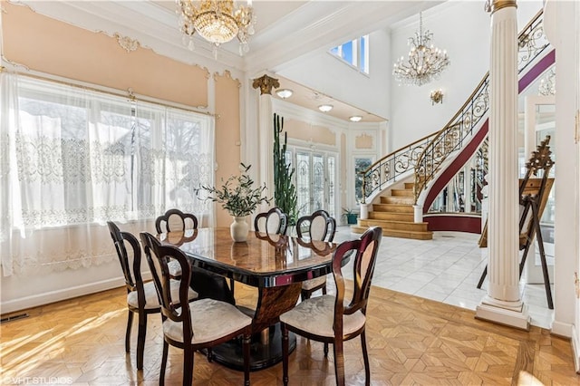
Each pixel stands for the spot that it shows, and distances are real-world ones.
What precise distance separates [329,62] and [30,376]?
22.8ft

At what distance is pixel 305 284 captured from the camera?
94.8 inches

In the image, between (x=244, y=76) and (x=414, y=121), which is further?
(x=414, y=121)

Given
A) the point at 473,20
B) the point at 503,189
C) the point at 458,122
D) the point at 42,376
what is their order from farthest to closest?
1. the point at 473,20
2. the point at 458,122
3. the point at 503,189
4. the point at 42,376

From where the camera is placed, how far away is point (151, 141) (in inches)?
151

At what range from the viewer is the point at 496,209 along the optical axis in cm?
258

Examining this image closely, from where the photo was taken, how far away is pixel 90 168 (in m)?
3.30

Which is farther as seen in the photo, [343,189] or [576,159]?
[343,189]

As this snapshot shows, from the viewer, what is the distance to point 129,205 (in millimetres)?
3637

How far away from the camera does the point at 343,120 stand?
9.05m

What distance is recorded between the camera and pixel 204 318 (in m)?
1.70

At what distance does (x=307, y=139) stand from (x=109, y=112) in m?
5.17

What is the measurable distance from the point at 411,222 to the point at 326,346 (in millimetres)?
5356

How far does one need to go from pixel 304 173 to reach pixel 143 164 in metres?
4.77

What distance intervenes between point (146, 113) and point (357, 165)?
709cm

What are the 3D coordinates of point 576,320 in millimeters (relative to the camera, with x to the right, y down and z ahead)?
(2087, 926, 2117)

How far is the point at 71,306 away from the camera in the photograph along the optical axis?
120 inches

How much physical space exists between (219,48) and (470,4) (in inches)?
315

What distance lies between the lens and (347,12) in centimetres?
360

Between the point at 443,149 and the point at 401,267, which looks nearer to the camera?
the point at 401,267

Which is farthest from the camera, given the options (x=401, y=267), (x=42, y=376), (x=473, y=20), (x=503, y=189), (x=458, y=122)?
(x=473, y=20)

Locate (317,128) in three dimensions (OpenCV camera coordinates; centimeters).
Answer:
(78, -183, 821)

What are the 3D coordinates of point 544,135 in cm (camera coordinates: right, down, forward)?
(379, -86, 434)
